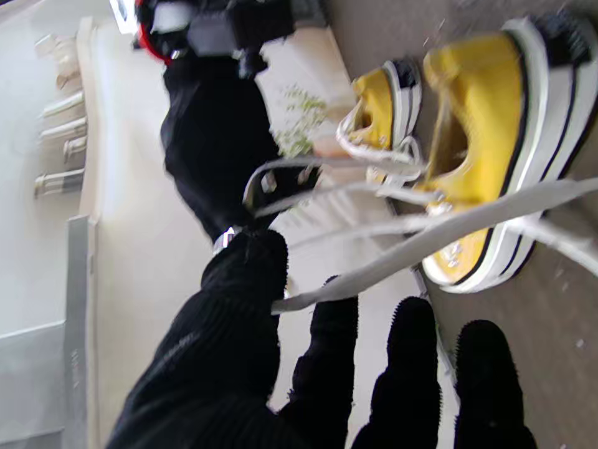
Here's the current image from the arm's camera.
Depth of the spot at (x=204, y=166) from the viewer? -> Estimated at 23.6 centimeters.
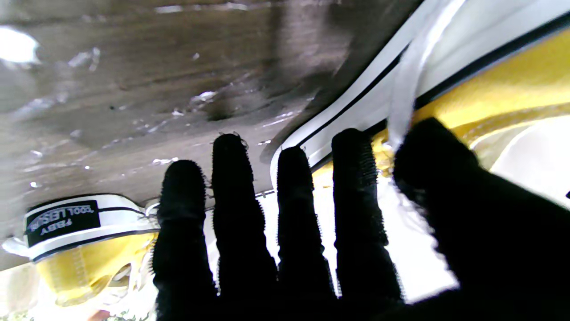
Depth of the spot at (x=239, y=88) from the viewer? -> Estimated at 10.0 centimeters.
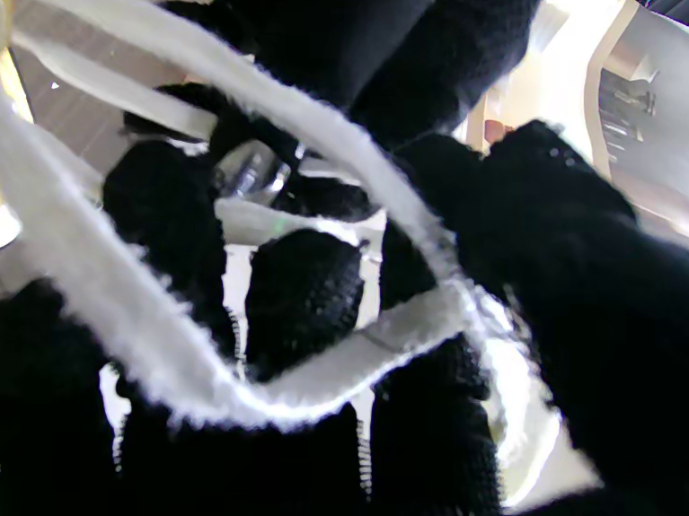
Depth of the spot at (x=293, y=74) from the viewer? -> Estimated at 10.1 centimeters.
